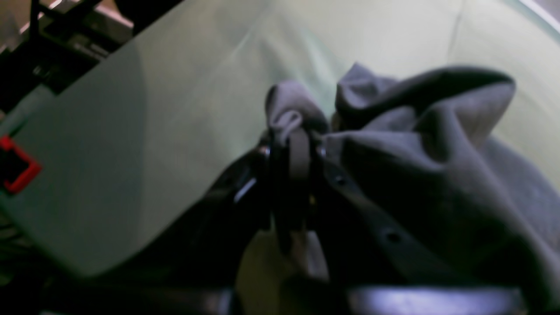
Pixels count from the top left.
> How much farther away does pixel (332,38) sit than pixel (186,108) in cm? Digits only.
7.5
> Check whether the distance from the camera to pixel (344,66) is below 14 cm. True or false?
False.
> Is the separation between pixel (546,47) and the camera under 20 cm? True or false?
False.
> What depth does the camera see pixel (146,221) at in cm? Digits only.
18.4
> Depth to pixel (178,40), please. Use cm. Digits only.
28.0
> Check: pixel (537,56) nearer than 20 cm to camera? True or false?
False.
